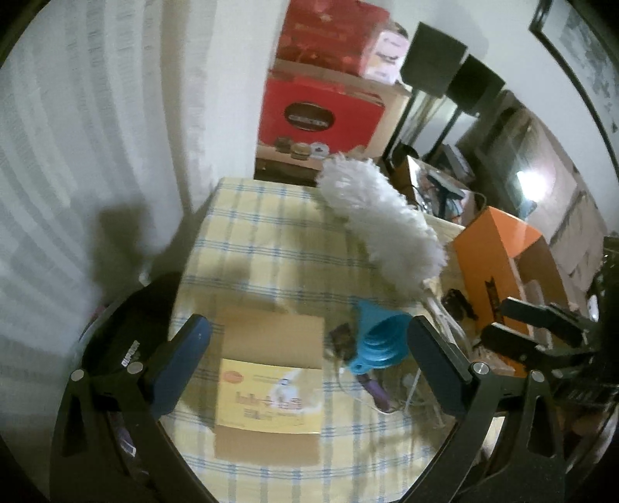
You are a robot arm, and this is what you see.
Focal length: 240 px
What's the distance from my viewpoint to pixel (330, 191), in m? Its depth is about 0.287 m.
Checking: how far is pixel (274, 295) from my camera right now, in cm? I'd estimate 24.0 cm.
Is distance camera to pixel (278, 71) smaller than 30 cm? no
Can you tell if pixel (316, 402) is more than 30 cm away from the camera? no
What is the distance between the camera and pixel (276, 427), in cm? Maybe 12.7 cm.
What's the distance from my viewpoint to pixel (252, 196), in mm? 302 mm.
